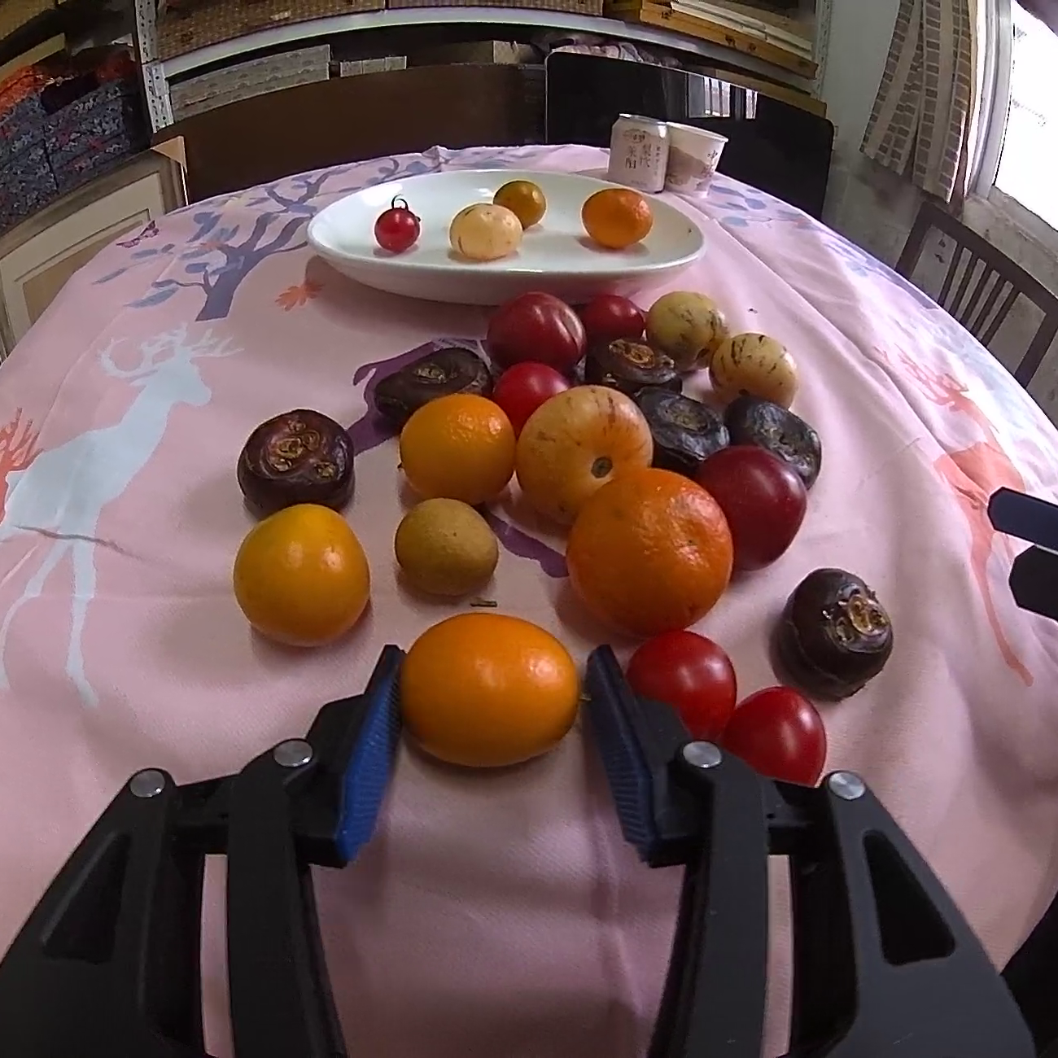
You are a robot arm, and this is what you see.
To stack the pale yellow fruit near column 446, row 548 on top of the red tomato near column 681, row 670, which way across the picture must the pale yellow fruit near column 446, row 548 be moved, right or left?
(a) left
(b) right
(b)
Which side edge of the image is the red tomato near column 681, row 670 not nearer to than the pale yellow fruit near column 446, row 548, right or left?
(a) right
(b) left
(b)
